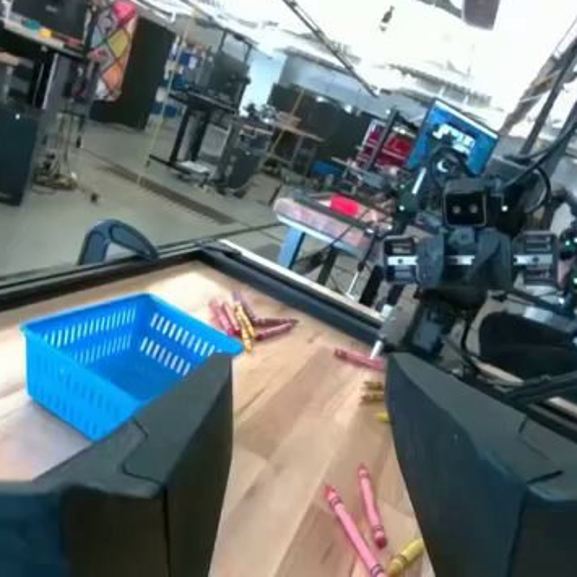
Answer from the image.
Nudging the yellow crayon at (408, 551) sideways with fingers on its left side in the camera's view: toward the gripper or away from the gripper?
Away from the gripper
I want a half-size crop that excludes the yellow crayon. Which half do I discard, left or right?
Right
